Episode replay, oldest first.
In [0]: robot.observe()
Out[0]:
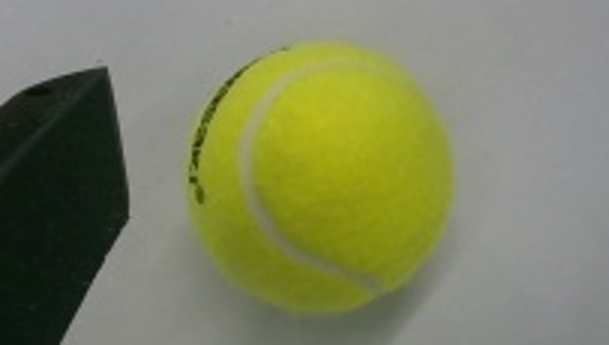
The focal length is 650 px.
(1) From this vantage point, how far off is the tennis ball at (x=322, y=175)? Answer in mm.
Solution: 135
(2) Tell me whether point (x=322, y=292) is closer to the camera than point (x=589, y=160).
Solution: yes
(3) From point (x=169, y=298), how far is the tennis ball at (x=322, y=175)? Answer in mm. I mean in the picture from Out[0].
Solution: 74
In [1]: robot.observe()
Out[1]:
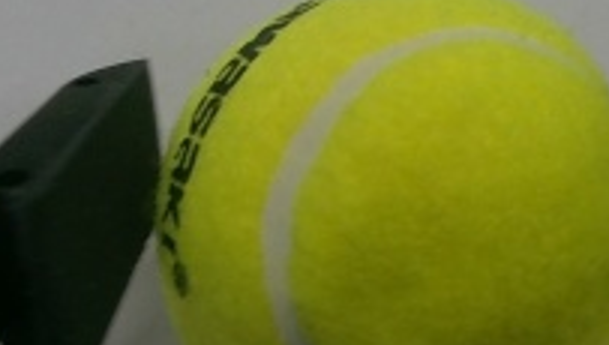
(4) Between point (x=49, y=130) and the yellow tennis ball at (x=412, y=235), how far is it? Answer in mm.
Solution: 47
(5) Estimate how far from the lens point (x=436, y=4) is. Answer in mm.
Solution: 68
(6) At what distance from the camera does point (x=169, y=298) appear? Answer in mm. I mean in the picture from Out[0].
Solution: 186
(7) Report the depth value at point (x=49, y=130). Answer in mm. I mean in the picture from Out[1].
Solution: 81
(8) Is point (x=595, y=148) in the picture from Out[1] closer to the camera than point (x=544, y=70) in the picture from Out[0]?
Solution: yes
